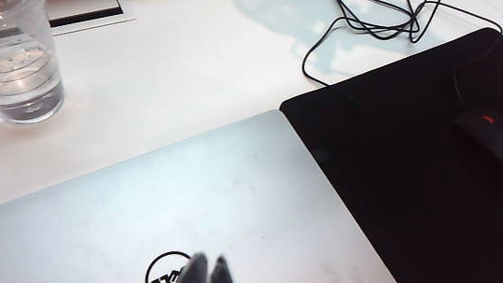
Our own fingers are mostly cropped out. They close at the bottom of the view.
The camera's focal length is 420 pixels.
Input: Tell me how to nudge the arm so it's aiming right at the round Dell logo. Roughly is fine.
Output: left by 6 centimetres, then down by 20 centimetres
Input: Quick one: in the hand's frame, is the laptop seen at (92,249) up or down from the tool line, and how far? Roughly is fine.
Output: down by 19 centimetres
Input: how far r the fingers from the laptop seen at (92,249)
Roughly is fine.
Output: approximately 28 centimetres
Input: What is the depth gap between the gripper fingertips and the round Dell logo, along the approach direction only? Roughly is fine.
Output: approximately 16 centimetres
